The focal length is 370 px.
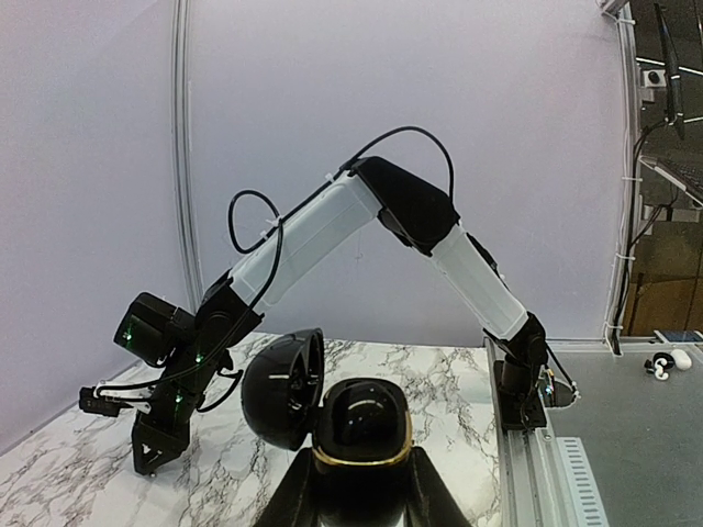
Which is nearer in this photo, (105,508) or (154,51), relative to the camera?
(105,508)

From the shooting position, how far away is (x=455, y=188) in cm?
71.2

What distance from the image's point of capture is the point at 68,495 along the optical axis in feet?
1.04

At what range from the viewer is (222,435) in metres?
0.48

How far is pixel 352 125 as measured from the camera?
2.399 ft

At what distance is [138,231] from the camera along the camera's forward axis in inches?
28.81

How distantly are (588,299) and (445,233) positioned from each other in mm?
509

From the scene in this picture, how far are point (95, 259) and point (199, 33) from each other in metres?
0.61

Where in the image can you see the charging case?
(363, 423)

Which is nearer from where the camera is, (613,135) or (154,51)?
(613,135)

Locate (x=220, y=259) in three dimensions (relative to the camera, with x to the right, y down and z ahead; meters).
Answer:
(-0.348, -0.029, 0.894)

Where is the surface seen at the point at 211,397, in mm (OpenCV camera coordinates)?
(-252, 218, 578)

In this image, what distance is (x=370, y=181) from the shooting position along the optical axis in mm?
367

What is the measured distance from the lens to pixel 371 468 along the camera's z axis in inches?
2.86

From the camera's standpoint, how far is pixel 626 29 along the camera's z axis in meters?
0.51

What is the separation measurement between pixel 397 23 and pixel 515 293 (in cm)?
61.8

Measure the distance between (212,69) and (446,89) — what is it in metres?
0.56

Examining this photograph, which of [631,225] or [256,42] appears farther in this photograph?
[256,42]
